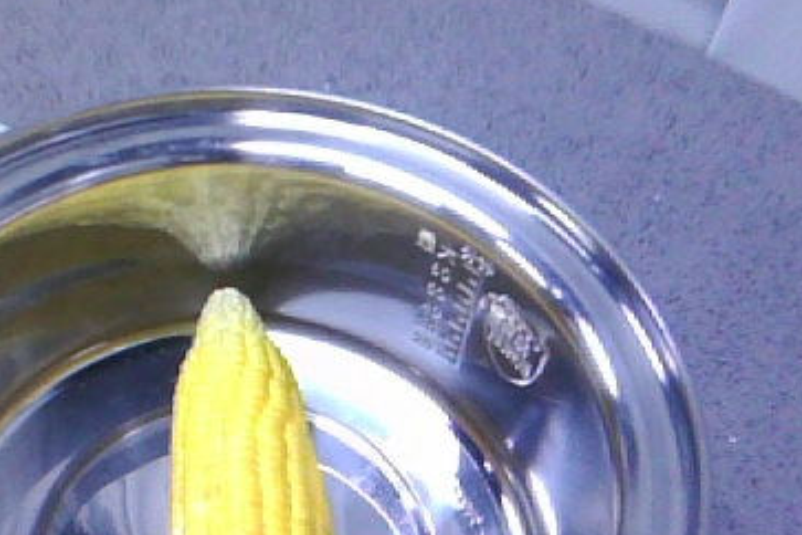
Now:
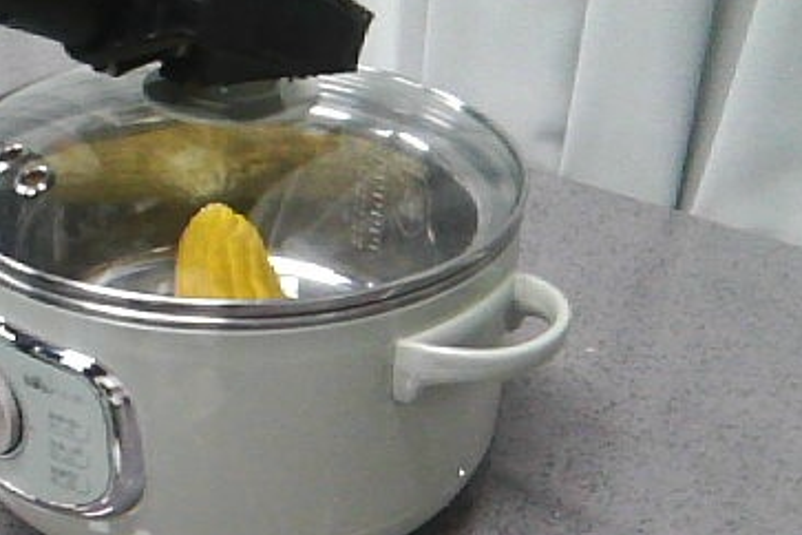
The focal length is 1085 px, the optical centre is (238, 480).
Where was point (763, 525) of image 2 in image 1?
out of view
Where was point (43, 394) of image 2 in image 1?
out of view
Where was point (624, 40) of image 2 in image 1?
out of view
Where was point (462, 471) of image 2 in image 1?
out of view
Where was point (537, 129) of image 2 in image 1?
out of view
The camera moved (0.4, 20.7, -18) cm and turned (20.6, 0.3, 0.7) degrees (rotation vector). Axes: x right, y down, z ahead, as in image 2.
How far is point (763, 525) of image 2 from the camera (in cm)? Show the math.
Same point in image 1: out of view, so can't triangulate
Estimated depth ≈ 48.5 cm
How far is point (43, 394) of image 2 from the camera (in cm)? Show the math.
Same point in image 1: out of view, so can't triangulate
Estimated depth ≈ 38.1 cm
